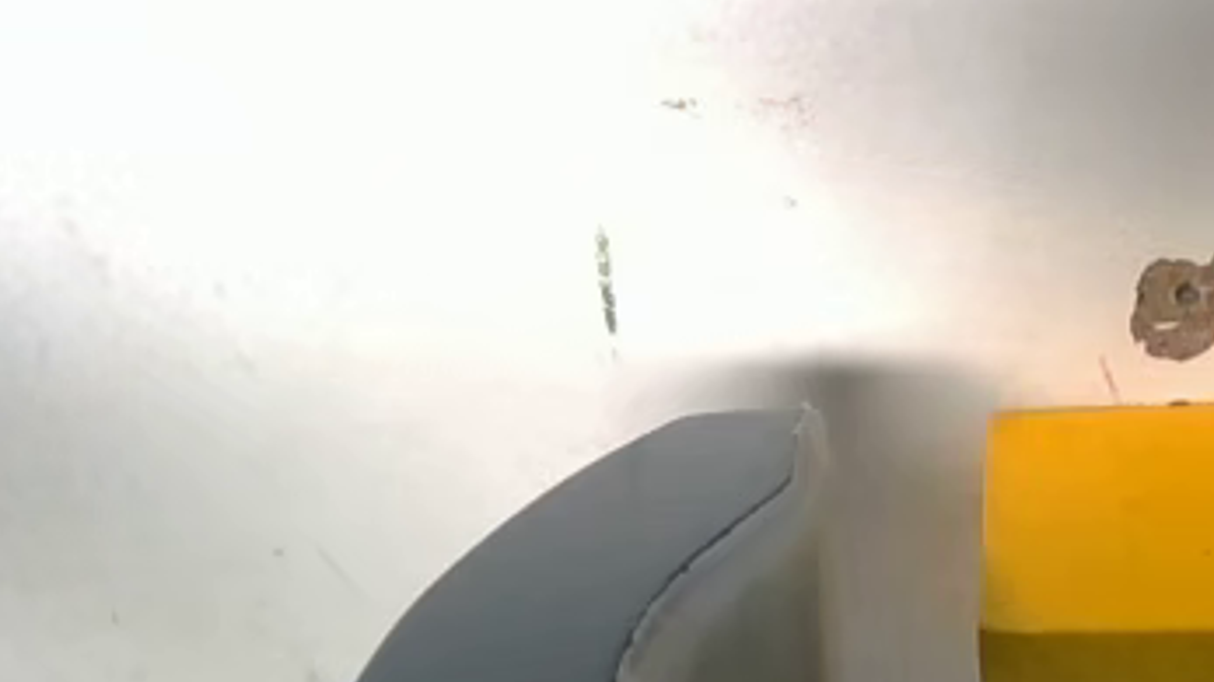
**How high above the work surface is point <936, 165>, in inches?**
about 0 in

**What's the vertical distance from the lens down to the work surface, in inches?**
about 5 in

